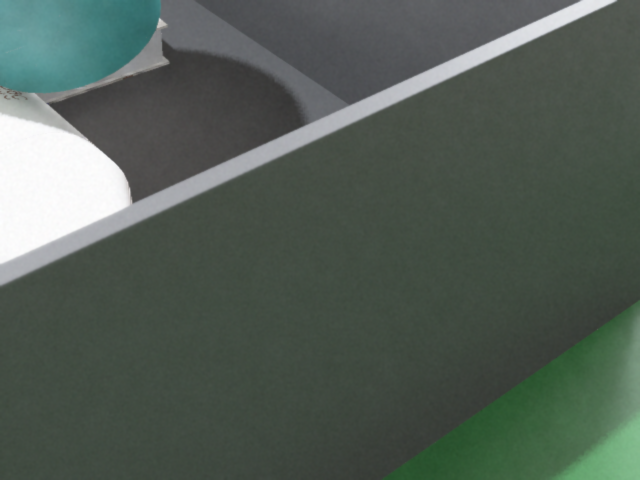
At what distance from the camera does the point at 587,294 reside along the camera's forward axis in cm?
31.6

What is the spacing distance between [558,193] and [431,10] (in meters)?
0.11

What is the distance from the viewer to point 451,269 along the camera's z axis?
0.839 feet

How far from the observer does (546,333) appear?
312 millimetres

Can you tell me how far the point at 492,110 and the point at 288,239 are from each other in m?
0.06

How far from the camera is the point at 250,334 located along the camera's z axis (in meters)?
0.22

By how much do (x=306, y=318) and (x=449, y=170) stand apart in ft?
0.14

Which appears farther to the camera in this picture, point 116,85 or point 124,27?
point 116,85

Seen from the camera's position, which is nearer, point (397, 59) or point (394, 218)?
point (394, 218)

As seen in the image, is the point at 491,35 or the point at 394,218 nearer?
the point at 394,218

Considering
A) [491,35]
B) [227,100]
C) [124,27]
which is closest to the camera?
[124,27]

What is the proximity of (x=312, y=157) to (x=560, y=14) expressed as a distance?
0.07 meters

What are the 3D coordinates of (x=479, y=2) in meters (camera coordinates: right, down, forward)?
(0.049, -0.073, 0.343)

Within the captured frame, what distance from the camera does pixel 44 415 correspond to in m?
0.19

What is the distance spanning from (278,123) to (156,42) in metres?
0.06

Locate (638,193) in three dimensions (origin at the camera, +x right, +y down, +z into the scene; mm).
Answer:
(86, -13, 303)

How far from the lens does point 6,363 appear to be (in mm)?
176

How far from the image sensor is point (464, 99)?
223 mm

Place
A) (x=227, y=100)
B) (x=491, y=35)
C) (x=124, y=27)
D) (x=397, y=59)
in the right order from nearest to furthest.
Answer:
(x=124, y=27)
(x=491, y=35)
(x=397, y=59)
(x=227, y=100)

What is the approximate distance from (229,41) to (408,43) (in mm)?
98

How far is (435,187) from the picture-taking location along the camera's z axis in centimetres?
23.3

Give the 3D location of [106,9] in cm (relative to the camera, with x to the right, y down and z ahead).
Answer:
(-5.8, -6.3, 30.5)

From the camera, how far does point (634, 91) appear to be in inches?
10.62
